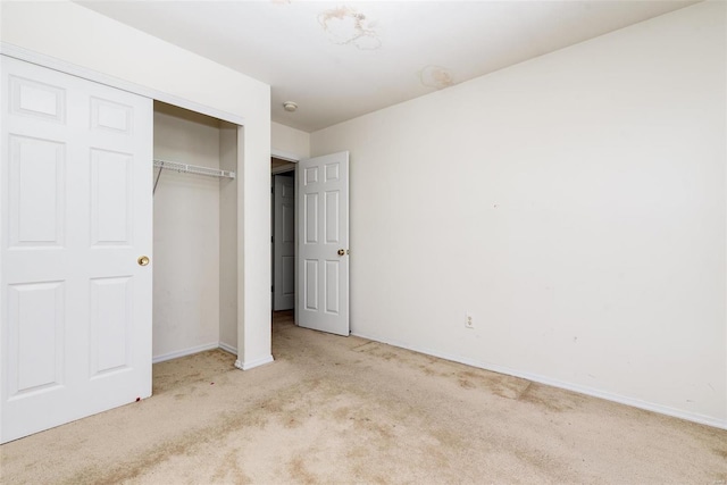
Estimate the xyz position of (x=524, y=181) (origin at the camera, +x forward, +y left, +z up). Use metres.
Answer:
(2.66, -1.24, 0.47)

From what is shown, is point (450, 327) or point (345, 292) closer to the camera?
point (450, 327)

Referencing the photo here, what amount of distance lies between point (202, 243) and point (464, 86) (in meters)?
2.82

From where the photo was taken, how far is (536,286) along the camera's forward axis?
2.61 meters

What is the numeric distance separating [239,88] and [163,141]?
882 millimetres

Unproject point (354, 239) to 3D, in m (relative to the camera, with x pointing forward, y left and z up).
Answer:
(3.88, 0.10, 0.04)

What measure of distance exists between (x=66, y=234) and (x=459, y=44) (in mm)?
2789

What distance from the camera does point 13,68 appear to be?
5.94ft

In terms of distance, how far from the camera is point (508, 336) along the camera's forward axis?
2754 mm

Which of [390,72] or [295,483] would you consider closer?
[295,483]

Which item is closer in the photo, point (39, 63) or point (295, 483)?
point (295, 483)

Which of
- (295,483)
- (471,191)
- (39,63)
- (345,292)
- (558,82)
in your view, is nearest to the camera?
(295,483)

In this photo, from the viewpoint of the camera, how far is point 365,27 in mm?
2234

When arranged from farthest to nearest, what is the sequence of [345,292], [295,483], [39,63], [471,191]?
[345,292] → [471,191] → [39,63] → [295,483]

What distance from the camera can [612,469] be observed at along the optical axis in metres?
1.61

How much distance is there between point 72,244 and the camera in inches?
79.2

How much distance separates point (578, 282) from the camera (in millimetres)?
2420

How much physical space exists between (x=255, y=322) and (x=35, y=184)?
1679mm

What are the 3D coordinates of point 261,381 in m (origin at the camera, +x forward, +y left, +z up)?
(2.60, 0.77, -1.05)

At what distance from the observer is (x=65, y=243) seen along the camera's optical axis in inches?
78.3

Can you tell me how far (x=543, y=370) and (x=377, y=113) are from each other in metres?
2.83

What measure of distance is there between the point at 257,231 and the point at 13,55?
1707 mm

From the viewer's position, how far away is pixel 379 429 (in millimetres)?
1924
